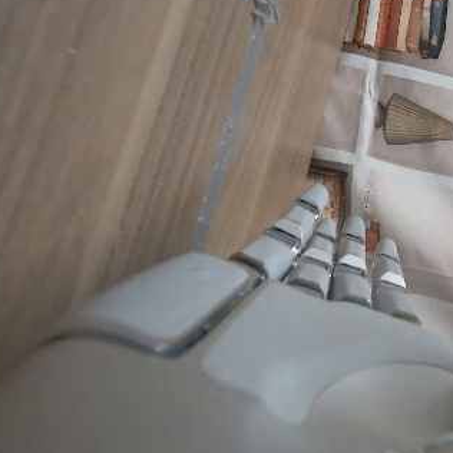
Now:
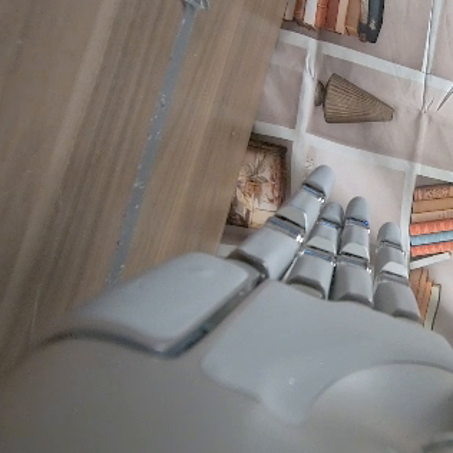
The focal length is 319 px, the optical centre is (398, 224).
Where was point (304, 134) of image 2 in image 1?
[364, 157]
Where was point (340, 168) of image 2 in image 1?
[401, 192]
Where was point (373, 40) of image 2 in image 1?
[435, 56]
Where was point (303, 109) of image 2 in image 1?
[363, 132]
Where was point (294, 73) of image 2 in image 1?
[354, 96]
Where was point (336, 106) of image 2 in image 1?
[396, 127]
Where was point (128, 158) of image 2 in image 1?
[193, 190]
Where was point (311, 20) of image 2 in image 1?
[371, 41]
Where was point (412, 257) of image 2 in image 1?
out of view
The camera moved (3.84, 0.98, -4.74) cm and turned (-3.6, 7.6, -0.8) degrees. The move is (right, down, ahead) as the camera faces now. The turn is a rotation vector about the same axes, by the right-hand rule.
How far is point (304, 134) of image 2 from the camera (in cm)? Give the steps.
Same point in image 1: (364, 157)
Lens distortion: small, but non-square pixels can throw off triangulation
Depth ≈ 53.1 cm
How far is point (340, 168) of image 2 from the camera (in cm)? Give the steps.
Same point in image 1: (401, 192)
Lens distortion: small
Corrected for the turn = (401, 192) rotated by (3.6, -7.6, 0.8) degrees = (359, 171)
Disparity in x = 359 - 340 = 19 px
Pixels from centre = 359 - 398 = -39 px
Depth = (focal length * move right - pixels from centre * move ahead) / disparity = (319 * 3.84 - (-39) * (-4.74)) / 19 = (1224.96 - 184.86) / 19 = 1040.1 / 19 = 54.7 cm
